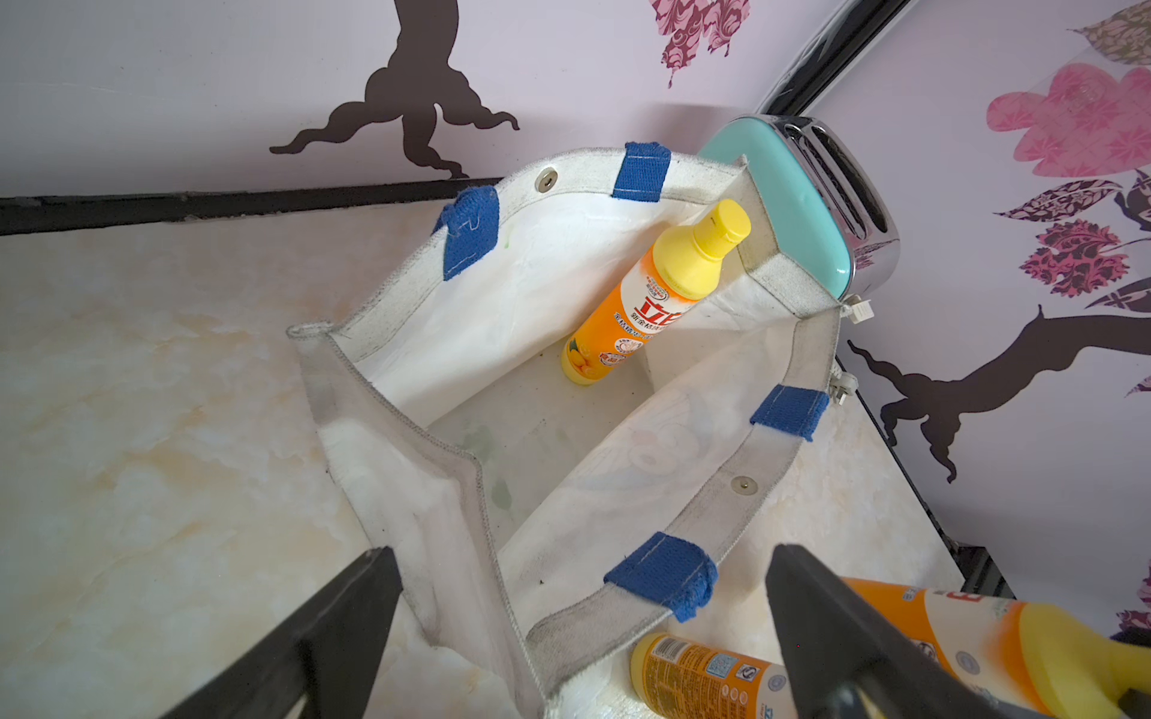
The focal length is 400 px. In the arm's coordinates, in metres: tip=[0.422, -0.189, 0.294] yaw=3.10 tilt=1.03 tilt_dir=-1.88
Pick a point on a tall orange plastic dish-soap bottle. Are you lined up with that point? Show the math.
Tall orange plastic dish-soap bottle: at (1017, 650)
Spot straight below the gripper: (437, 579)
Offset right in the image ~ 0.306 m
Offset up in the image ~ -0.036 m
Image right, in the arm's axes = (cos(yaw), sin(yaw)) = (cos(3.10), sin(3.10)) = (-0.999, 0.042)
Image up, in the arm's axes = (-sin(yaw), cos(yaw)) = (-0.042, -0.999)
Move = offset right * image right + offset up * image up = 0.306 * (-0.999, 0.042) + (-0.036) * (-0.042, -0.999) = (-0.304, 0.049) m
New position = tip + move = (0.422, -0.189) + (-0.304, 0.049) = (0.118, -0.140) m
Length of the move = sqrt((-0.304)**2 + 0.049**2) = 0.308 m
Lined up (within 0.02 m)? 0.308 >= 0.02, so no
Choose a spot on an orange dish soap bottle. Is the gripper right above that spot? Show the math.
Orange dish soap bottle: at (673, 275)
Spot straight below the gripper: (437, 579)
Offset right in the image ~ 0.110 m
Offset up in the image ~ 0.176 m
Image right, in the arm's axes = (cos(yaw), sin(yaw)) = (cos(3.10), sin(3.10)) = (-0.999, 0.042)
Image up, in the arm's axes = (-sin(yaw), cos(yaw)) = (-0.042, -0.999)
Move = offset right * image right + offset up * image up = 0.110 * (-0.999, 0.042) + 0.176 * (-0.042, -0.999) = (-0.117, -0.171) m
New position = tip + move = (0.422, -0.189) + (-0.117, -0.171) = (0.305, -0.360) m
Length of the move = sqrt((-0.117)**2 + (-0.171)**2) = 0.207 m
Lined up (within 0.02 m)? 0.207 >= 0.02, so no
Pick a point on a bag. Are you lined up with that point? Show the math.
Bag: at (529, 485)
Spot straight below the gripper: (437, 579)
Offset right in the image ~ 0.073 m
Offset up in the image ~ 0.073 m
Image right, in the arm's axes = (cos(yaw), sin(yaw)) = (cos(3.10), sin(3.10)) = (-0.999, 0.042)
Image up, in the arm's axes = (-sin(yaw), cos(yaw)) = (-0.042, -0.999)
Move = offset right * image right + offset up * image up = 0.073 * (-0.999, 0.042) + 0.073 * (-0.042, -0.999) = (-0.076, -0.070) m
New position = tip + move = (0.422, -0.189) + (-0.076, -0.070) = (0.346, -0.259) m
Length of the move = sqrt((-0.076)**2 + (-0.070)**2) = 0.103 m
Lined up (within 0.02 m)? 0.103 >= 0.02, so no
